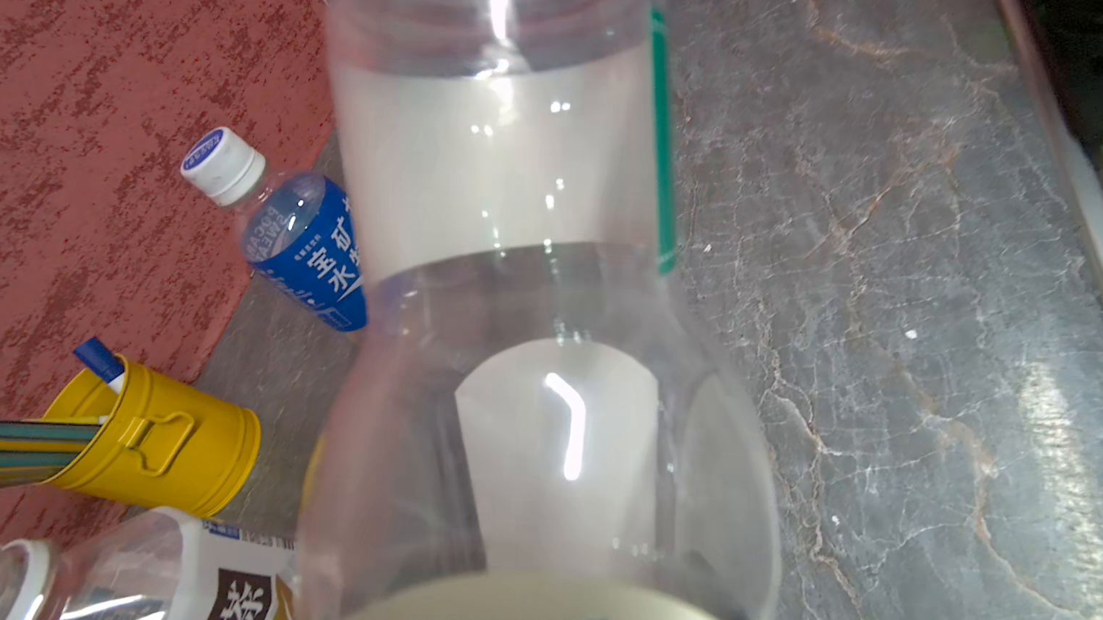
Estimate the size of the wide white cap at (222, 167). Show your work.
Physical span ≈ 2.9 cm
Edges: (203, 191), (244, 142)
Span in the image = √((244 − 203)² + (191 − 142)²) = 64 px
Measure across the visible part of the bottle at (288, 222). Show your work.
Physical span ≈ 5.9 cm
Edges: (254, 268), (324, 176)
Span in the image = √((324 − 254)² + (268 − 176)²) = 116 px
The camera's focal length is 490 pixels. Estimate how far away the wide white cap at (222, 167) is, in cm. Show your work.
Distance = focal length × physical span ÷ span in the image = 490 × 2.9 ÷ 64 = 22.2 cm
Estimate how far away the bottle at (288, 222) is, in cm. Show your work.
Distance = focal length × physical span ÷ span in the image = 490 × 5.9 ÷ 116 = 24.9 cm
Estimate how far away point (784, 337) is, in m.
0.287
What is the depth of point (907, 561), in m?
0.217
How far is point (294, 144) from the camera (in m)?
0.675
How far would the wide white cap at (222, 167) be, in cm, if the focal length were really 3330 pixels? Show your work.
Distance = focal length × physical span ÷ span in the image = 3330 × 2.9 ÷ 64 = 150.9 cm
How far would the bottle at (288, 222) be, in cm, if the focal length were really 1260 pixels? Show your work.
Distance = focal length × physical span ÷ span in the image = 1260 × 5.9 ÷ 116 = 64.1 cm
